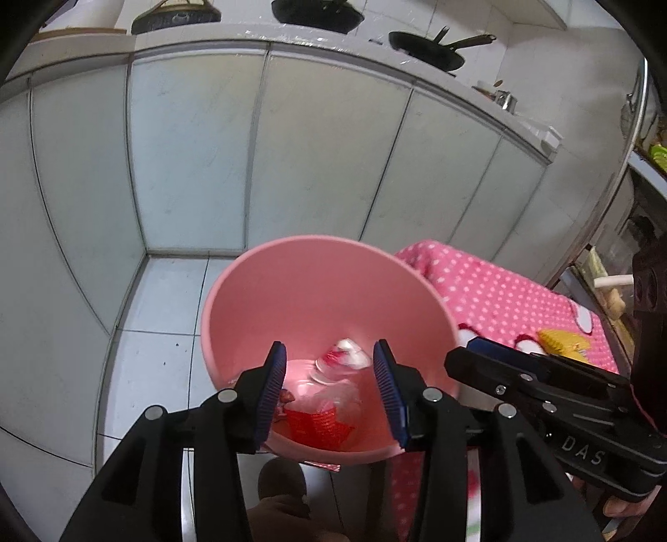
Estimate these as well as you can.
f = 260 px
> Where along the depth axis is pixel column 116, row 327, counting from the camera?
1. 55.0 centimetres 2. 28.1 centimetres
1. 55.0 centimetres
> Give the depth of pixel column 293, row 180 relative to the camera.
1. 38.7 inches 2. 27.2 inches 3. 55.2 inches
2. 27.2 inches
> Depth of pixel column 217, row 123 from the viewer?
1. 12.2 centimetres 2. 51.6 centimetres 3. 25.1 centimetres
2. 51.6 centimetres
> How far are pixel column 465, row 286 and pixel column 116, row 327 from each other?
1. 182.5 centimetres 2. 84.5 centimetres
2. 84.5 centimetres
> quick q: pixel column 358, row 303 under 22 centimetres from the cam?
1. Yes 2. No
2. No
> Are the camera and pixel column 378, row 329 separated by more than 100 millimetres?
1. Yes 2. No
1. Yes
